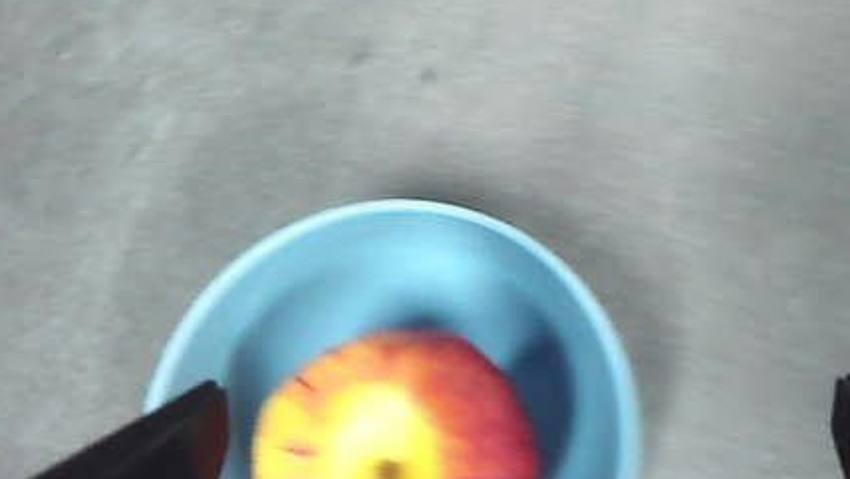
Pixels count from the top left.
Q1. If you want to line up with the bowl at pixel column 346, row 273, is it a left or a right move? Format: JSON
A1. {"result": "left"}

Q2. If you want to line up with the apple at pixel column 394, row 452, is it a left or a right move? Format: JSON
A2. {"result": "left"}

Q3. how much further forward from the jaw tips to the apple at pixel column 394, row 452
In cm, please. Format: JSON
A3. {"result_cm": 7.2}

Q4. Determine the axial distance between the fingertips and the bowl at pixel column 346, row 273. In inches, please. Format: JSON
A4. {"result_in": 5.2}

